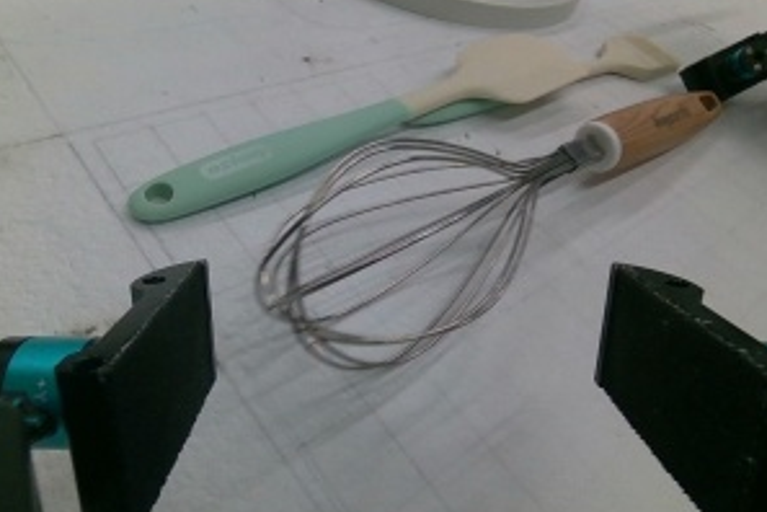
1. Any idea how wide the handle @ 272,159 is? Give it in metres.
~0.015 m.
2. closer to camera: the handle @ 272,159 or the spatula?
The handle.
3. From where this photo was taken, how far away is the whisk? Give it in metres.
~0.172 m.
